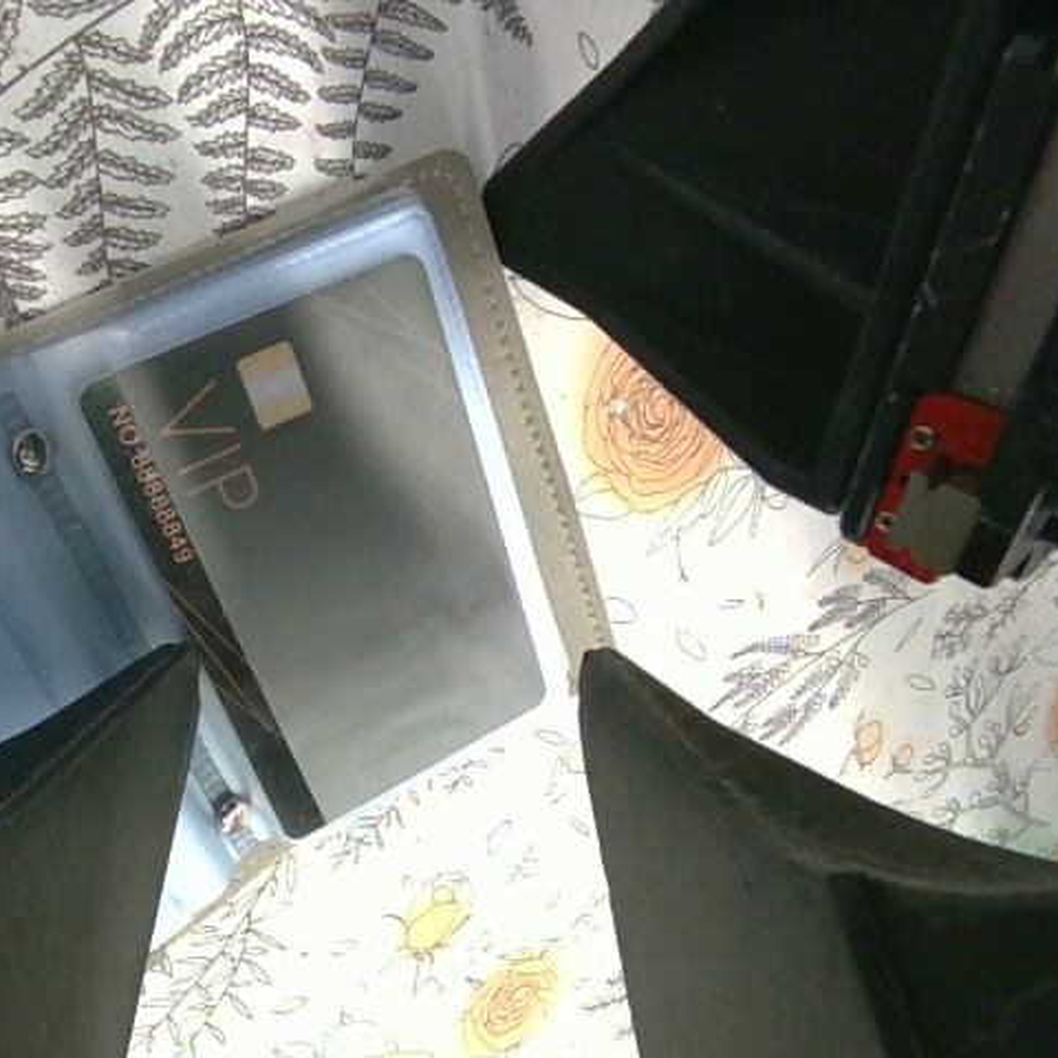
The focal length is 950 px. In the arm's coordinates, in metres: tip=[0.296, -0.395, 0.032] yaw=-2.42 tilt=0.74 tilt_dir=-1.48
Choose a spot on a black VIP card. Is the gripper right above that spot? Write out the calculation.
Black VIP card: pixel (285, 439)
Where the gripper would land: (359, 634)
Offset right in the picture: about -0.013 m
Offset up in the picture: about 0.034 m
Picture right, in the arm's axes = (cos(yaw), sin(yaw)) = (cos(-2.42), sin(-2.42)) = (-0.751, -0.661)
Picture up, in the arm's axes = (-sin(yaw), cos(yaw)) = (0.661, -0.751)
Move = offset right * picture right + offset up * picture up = -0.013 * (-0.751, -0.661) + 0.034 * (0.661, -0.751) = (0.032, -0.017) m
New position = tip + move = (0.296, -0.395) + (0.032, -0.017) = (0.328, -0.412) m
Length of the move = sqrt(0.032^2 + (-0.017)^2) = 0.036 m
Lined up (within 0.02 m)? 0.036 >= 0.02, so no
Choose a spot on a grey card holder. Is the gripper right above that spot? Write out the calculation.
Grey card holder: pixel (232, 468)
Where the gripper would land: (359, 634)
Offset right in the picture: about -0.020 m
Offset up in the picture: about 0.030 m
Picture right, in the arm's axes = (cos(yaw), sin(yaw)) = (cos(-2.42), sin(-2.42)) = (-0.751, -0.661)
Picture up, in the arm's axes = (-sin(yaw), cos(yaw)) = (0.661, -0.751)
Move = offset right * picture right + offset up * picture up = -0.020 * (-0.751, -0.661) + 0.030 * (0.661, -0.751) = (0.035, -0.009) m
New position = tip + move = (0.296, -0.395) + (0.035, -0.009) = (0.331, -0.404) m
Length of the move = sqrt(0.035^2 + (-0.009)^2) = 0.036 m
Lined up (within 0.02 m)? 0.036 >= 0.02, so no
